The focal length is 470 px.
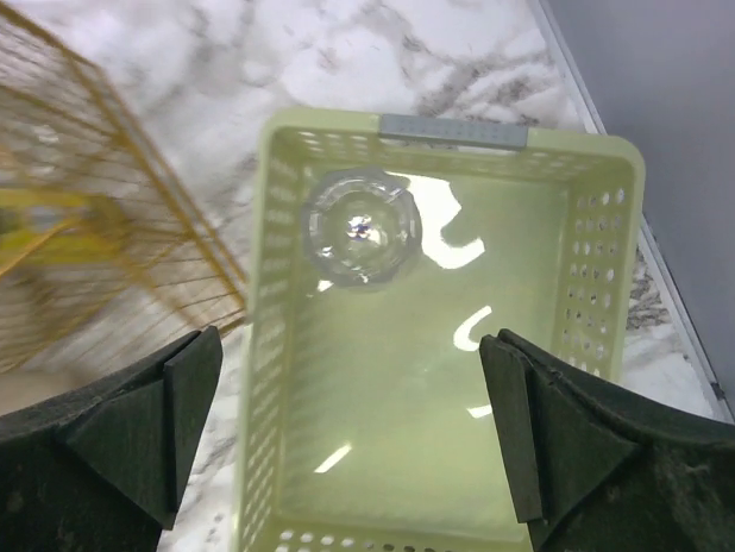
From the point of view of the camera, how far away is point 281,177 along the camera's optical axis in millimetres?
283

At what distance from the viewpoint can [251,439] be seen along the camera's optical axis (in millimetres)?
277

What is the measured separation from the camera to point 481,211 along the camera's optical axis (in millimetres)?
334

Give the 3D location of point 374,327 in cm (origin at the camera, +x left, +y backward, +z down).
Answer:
(-0.5, -34.3, 3.8)

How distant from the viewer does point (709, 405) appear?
1.108 feet

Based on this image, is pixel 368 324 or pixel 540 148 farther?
pixel 368 324

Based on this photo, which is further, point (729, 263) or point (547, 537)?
point (729, 263)

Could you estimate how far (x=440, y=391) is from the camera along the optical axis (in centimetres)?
34.3

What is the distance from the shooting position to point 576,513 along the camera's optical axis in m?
0.083

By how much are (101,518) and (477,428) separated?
0.300 metres

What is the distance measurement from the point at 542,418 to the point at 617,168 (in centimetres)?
21.5

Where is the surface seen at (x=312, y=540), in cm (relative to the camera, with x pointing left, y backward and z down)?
(3.9, -32.8, 18.9)

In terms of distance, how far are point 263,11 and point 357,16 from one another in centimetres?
6.8

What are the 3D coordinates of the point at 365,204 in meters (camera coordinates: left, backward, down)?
(0.001, -0.252, -0.039)

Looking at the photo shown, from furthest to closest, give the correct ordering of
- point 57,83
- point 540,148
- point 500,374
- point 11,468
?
point 57,83 → point 540,148 → point 500,374 → point 11,468

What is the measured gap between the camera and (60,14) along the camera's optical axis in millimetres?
338

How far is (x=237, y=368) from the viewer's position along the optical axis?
13.76 inches

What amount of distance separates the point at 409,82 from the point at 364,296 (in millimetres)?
157

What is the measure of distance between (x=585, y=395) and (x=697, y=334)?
0.366 m

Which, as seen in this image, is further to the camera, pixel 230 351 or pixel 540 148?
pixel 230 351

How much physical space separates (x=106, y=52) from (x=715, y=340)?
51.1 centimetres

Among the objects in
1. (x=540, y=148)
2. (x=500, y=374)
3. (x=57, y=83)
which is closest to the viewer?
(x=500, y=374)

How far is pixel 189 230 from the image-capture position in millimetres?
303
